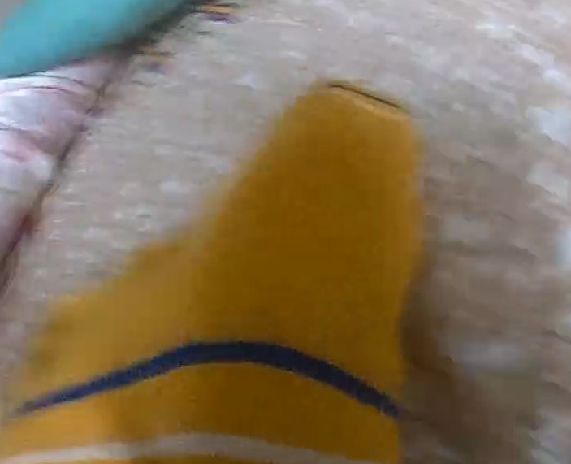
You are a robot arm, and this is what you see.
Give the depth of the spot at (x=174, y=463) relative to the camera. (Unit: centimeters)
9.9 centimetres
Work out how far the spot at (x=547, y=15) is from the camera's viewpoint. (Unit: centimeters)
20.6 centimetres
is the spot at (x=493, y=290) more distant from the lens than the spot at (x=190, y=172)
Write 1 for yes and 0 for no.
0
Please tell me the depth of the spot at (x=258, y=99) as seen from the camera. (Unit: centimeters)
33.6 centimetres
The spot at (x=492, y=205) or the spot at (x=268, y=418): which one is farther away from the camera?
The spot at (x=492, y=205)
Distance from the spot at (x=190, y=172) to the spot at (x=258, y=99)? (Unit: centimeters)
6.8 centimetres
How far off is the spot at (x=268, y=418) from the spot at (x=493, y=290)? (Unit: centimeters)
8.2 centimetres
